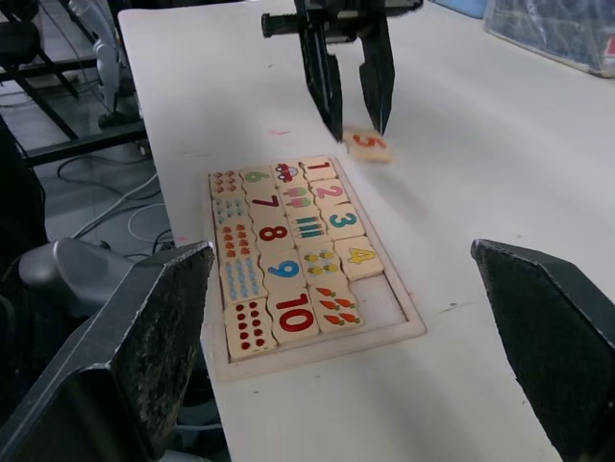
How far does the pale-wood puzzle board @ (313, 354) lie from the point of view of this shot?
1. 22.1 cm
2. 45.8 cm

1.

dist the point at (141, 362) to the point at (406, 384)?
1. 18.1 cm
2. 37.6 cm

1.

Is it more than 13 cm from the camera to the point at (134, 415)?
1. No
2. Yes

1.

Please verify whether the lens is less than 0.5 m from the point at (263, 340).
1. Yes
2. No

1.

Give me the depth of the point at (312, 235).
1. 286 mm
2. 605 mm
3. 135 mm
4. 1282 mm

1.

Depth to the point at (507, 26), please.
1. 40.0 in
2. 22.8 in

2.

